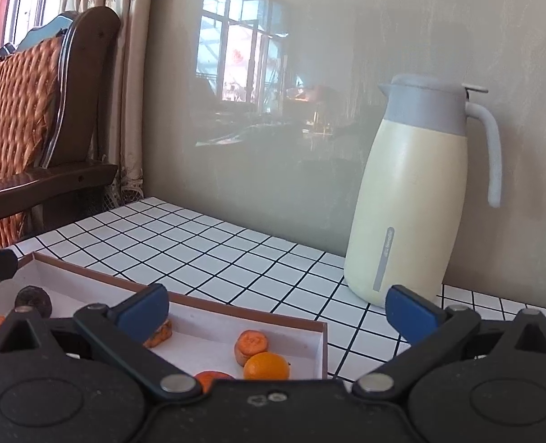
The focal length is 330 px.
(1) Where along the depth axis is point [537, 305], counting from the camera?
Solution: ~40.0 cm
(2) distance point [300, 178] and point [391, 260]
Solution: ~23.8 cm
(3) Length of the straight line joining point [300, 117] and point [537, 305]?
Solution: ~49.7 cm
(4) So how far away from us is point [391, 260] in this picture?
Solution: ~35.5 cm
(5) At what distance from the camera does point [300, 117] appear?
Solution: ~51.9 cm
(6) How far is point [461, 11] from where the picture was taken?
Solution: ~35.1 cm
(7) Taking point [480, 16] as the reference, how far behind it is point [300, 178] in depth?
Solution: ~20.6 cm
